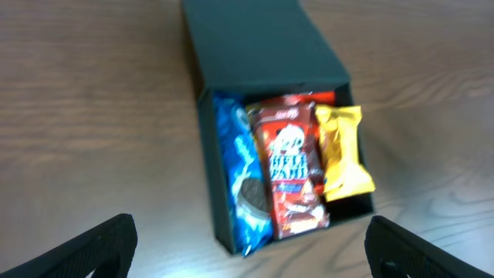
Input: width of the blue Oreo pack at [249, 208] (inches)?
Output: 1.5 inches
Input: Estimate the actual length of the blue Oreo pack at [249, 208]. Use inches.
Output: 6.4 inches
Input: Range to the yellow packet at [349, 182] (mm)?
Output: 308 millimeters
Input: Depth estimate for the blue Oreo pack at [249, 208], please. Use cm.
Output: 25.4 centimeters
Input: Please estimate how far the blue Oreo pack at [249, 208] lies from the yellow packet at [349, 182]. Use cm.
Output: 13.5 centimeters
